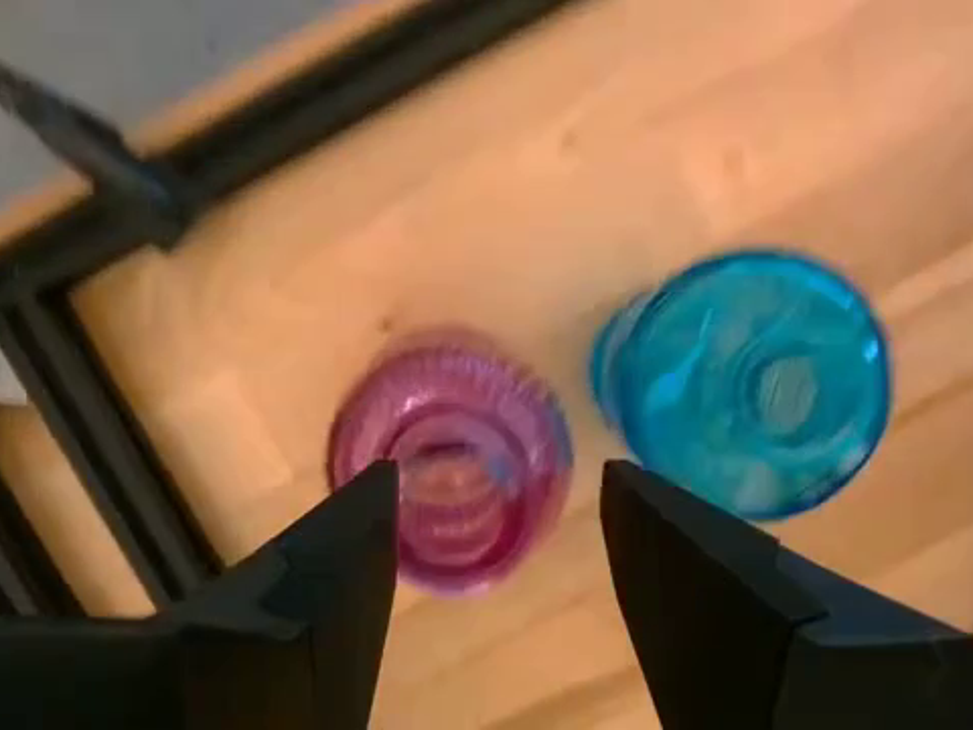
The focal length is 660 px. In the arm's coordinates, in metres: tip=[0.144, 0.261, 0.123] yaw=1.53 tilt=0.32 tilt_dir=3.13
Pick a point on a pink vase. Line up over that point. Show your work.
Pink vase: at (448, 457)
Going straight down, the gripper lands at: (488, 461)
Gap right in the picture ≈ -0.008 m
Gap up in the picture ≈ 0.002 m
Picture right, in the arm's axes = (cos(yaw), sin(yaw)) = (cos(1.53), sin(1.53)) = (0.041, 0.999)
Picture up, in the arm's axes = (-sin(yaw), cos(yaw)) = (-0.999, 0.041)
Move = gap right · picture right + gap up · picture up = -0.008 · (0.041, 0.999) + 0.002 · (-0.999, 0.041) = (-0.002, -0.008) m
Target = tip + move = (0.144, 0.261) + (-0.002, -0.008) = (0.142, 0.253) m
Length of the move = √((-0.002)² + (-0.008)²) = 0.008 m
Lined up before the move (within 0.02 m)? 0.008 < 0.02, so yes
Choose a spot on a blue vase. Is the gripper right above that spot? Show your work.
Blue vase: at (746, 380)
Going straight down, the gripper lands at: (488, 461)
Gap right in the picture ≈ 0.061 m
Gap up in the picture ≈ 0.017 m
Picture right, in the arm's axes = (cos(yaw), sin(yaw)) = (cos(1.53), sin(1.53)) = (0.041, 0.999)
Picture up, in the arm's axes = (-sin(yaw), cos(yaw)) = (-0.999, 0.041)
Move = gap right · picture right + gap up · picture up = 0.061 · (0.041, 0.999) + 0.017 · (-0.999, 0.041) = (-0.014, 0.062) m
Target = tip + move = (0.144, 0.261) + (-0.014, 0.062) = (0.130, 0.323) m
Length of the move = √((-0.014)² + 0.062²) = 0.064 m
Lined up (within 0.02 m)? 0.064 ≥ 0.02, so no
